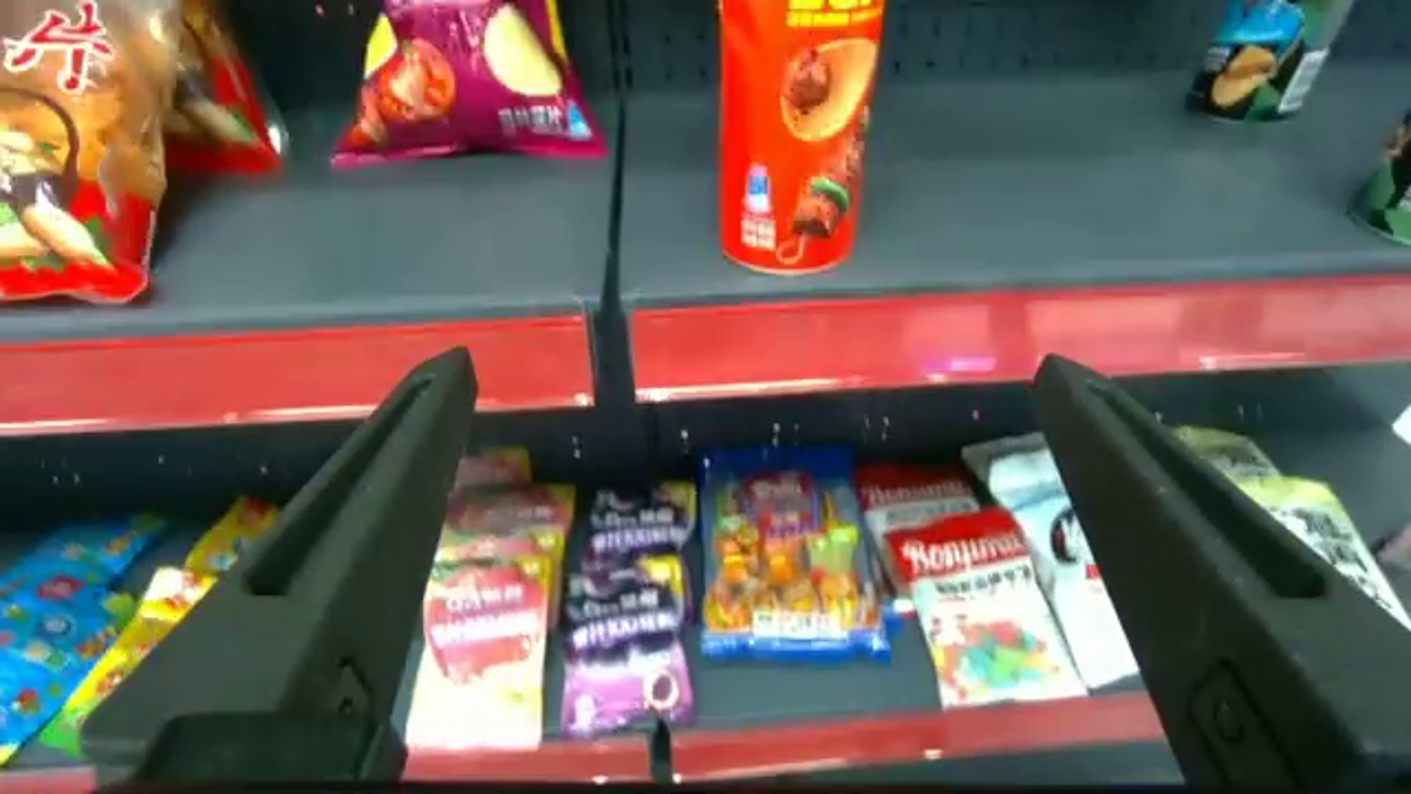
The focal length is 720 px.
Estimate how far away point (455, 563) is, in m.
0.666
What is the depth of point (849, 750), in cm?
60.7
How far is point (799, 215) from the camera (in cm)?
31.2
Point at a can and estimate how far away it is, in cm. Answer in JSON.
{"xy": [801, 45], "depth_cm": 27.2}
